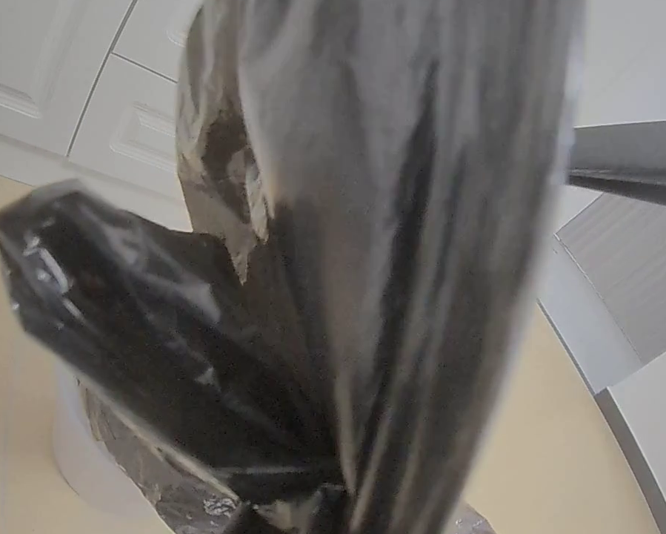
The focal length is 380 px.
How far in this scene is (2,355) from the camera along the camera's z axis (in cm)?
34.1

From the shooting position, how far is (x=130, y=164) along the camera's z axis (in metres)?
0.524

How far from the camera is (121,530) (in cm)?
32.7

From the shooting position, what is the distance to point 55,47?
0.351 m

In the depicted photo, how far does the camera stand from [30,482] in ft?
0.964

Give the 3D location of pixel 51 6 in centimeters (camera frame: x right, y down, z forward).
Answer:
(-32.0, -28.8, 31.1)

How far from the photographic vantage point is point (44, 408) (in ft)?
1.134

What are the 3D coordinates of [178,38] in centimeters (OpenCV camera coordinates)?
(-18.9, -27.6, 39.8)

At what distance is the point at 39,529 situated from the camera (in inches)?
10.75

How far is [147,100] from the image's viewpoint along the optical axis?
45.1 centimetres

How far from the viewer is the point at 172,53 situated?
411 mm

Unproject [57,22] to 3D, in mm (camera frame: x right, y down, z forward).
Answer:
(-320, -276, 329)
